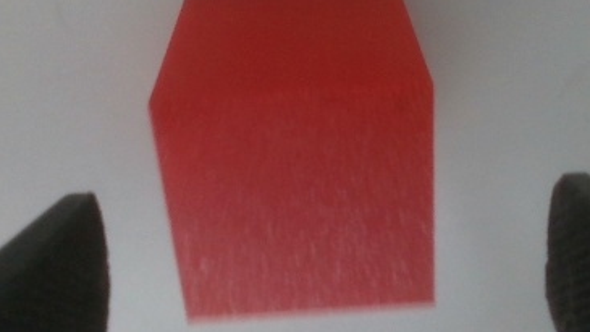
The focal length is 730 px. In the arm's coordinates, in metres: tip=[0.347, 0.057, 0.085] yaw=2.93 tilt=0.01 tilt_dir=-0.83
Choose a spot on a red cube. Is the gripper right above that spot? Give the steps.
Red cube: pixel (296, 151)
Going straight down, the gripper lands at: (338, 205)
Gap right in the picture ~ -0.007 m
Gap up in the picture ~ 0.012 m
Picture right, in the arm's axes = (cos(yaw), sin(yaw)) = (cos(2.93), sin(2.93)) = (-0.978, 0.210)
Picture up, in the arm's axes = (-sin(yaw), cos(yaw)) = (-0.210, -0.978)
Move = gap right * picture right + gap up * picture up = -0.007 * (-0.978, 0.210) + 0.012 * (-0.210, -0.978) = (0.004, -0.013) m
New position = tip + move = (0.347, 0.057) + (0.004, -0.013) = (0.351, 0.044) m
Length of the move = sqrt(0.004**2 + (-0.013)**2) = 0.014 m
Lined up (within 0.02 m)? 0.014 < 0.02, so yes
